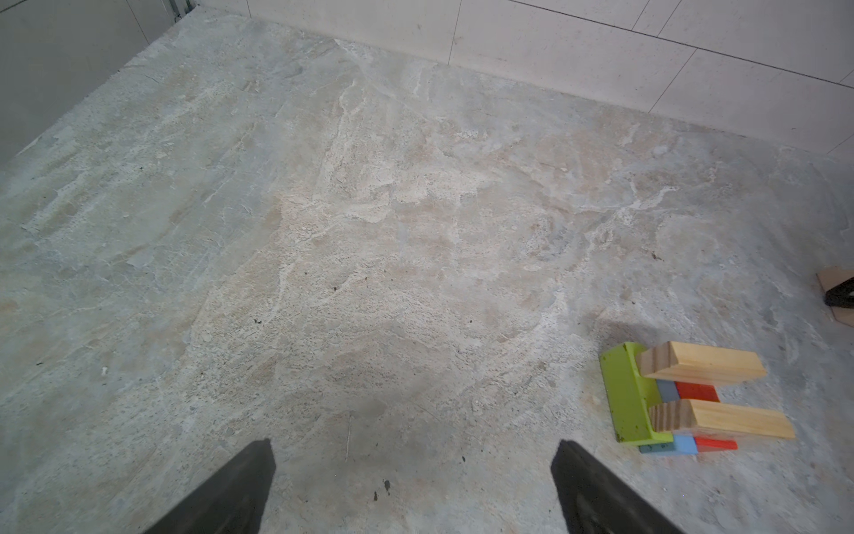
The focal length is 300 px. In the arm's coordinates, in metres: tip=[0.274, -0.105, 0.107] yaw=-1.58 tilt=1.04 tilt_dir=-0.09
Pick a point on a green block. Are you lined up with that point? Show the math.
Green block: pixel (633, 392)
Going straight down, the gripper lands at: (384, 473)
Gap right in the picture ≈ 0.165 m
Gap up in the picture ≈ 0.043 m
Picture right, in the arm's axes = (cos(yaw), sin(yaw)) = (cos(-1.58), sin(-1.58)) = (-0.009, -1.000)
Picture up, in the arm's axes = (-sin(yaw), cos(yaw)) = (1.000, -0.009)
Move = gap right · picture right + gap up · picture up = 0.165 · (-0.009, -1.000) + 0.043 · (1.000, -0.009) = (0.042, -0.165) m
Goal = tip + move = (0.274, -0.105) + (0.042, -0.165) = (0.316, -0.270) m
Distance to move = √(0.042² + (-0.165)²) = 0.170 m
Lined up (within 0.02 m)? 0.170 ≥ 0.02, so no
